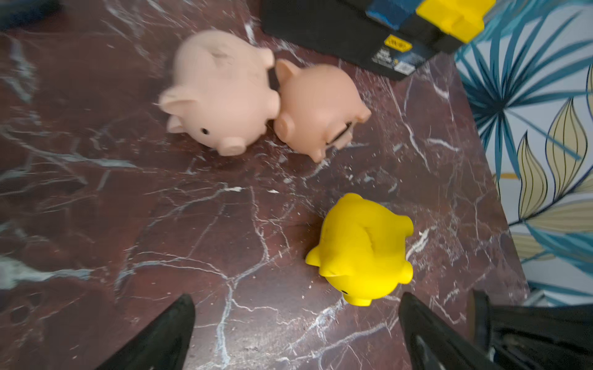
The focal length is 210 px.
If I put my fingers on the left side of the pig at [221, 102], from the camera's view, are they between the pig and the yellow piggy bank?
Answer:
No
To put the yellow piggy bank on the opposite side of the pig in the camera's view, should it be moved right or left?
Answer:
Left
